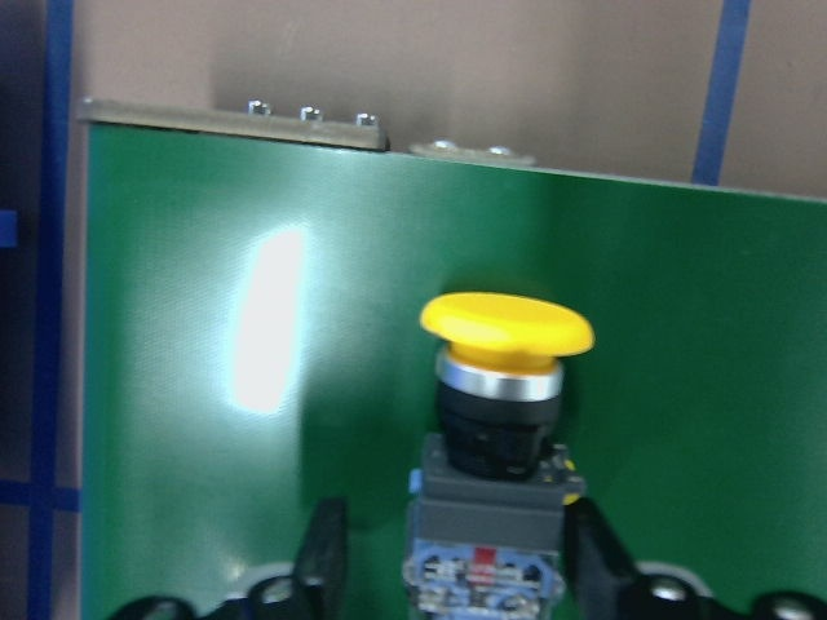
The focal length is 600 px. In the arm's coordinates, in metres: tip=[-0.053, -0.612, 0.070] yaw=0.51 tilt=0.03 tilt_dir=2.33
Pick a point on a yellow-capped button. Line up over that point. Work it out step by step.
Yellow-capped button: at (500, 332)
Where the gripper would land: (463, 527)
Gap right in the image ≈ 0.008 m
Gap up in the image ≈ 0.054 m
Image right, in the arm's axes = (cos(yaw), sin(yaw)) = (cos(0.51), sin(0.51)) = (0.873, 0.488)
Image up, in the arm's axes = (-sin(yaw), cos(yaw)) = (-0.488, 0.873)
Move = gap right * image right + gap up * image up = 0.008 * (0.873, 0.488) + 0.054 * (-0.488, 0.873) = (-0.019, 0.051) m
Goal = tip + move = (-0.053, -0.612) + (-0.019, 0.051) = (-0.072, -0.561) m
Length of the move = sqrt((-0.019)^2 + 0.051^2) = 0.054 m
Lined up before moving (within 0.02 m)? 0.054 >= 0.02, so no
